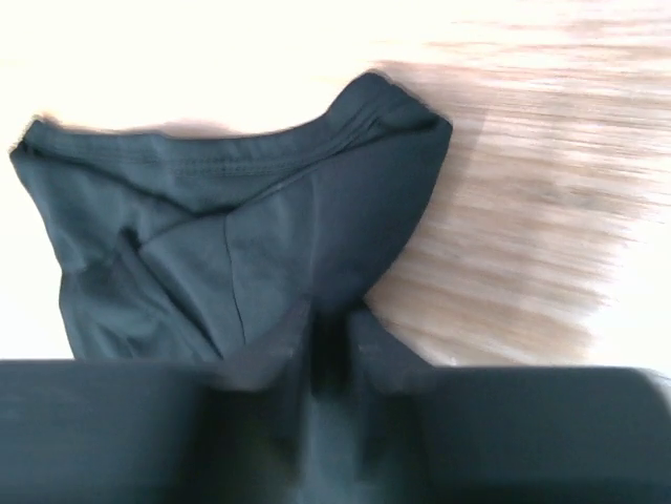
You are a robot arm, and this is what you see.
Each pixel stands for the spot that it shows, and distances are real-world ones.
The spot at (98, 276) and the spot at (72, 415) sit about 201 mm from each other.
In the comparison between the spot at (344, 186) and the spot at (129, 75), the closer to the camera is the spot at (344, 186).
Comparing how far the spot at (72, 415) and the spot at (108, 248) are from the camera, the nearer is the spot at (72, 415).
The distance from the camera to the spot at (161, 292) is 183 mm.
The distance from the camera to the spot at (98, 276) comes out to 206 mm.
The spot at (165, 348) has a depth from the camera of 196 mm.
